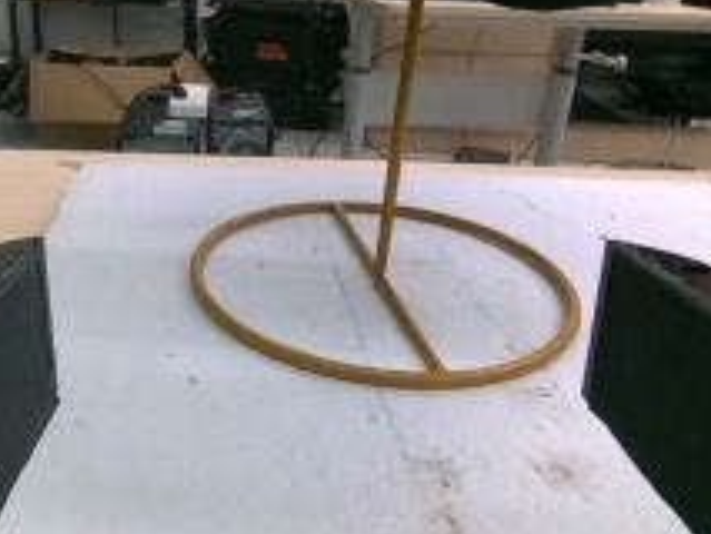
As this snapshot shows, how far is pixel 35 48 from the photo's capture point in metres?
2.91

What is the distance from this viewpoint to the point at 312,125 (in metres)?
2.80

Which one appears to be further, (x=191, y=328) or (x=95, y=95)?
(x=95, y=95)

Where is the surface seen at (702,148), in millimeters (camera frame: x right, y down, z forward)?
(1255, -438, 2845)

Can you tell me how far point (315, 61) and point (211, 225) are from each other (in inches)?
95.89

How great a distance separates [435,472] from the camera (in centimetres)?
20.8

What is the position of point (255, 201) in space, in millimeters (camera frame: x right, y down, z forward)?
(-55, -35, 386)

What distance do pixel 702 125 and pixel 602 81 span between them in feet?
1.36

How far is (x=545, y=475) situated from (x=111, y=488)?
120 millimetres

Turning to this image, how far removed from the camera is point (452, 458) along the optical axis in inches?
8.42

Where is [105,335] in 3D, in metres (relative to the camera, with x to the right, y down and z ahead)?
(-0.090, 0.025, 0.252)

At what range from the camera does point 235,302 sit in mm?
283

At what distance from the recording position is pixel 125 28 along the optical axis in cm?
297.8

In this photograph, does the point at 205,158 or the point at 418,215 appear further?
the point at 205,158

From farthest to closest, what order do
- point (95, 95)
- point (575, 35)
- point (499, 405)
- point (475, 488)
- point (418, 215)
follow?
point (95, 95) → point (575, 35) → point (418, 215) → point (499, 405) → point (475, 488)

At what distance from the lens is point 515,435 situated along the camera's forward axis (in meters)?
0.23

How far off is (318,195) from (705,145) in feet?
9.15

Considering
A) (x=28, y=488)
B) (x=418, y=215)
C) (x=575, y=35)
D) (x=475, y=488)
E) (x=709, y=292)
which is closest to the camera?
(x=709, y=292)

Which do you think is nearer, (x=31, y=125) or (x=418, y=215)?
(x=418, y=215)

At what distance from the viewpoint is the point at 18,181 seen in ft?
1.40

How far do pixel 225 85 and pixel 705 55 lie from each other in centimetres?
172.2

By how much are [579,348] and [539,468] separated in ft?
0.25

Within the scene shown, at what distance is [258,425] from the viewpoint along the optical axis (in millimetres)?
217
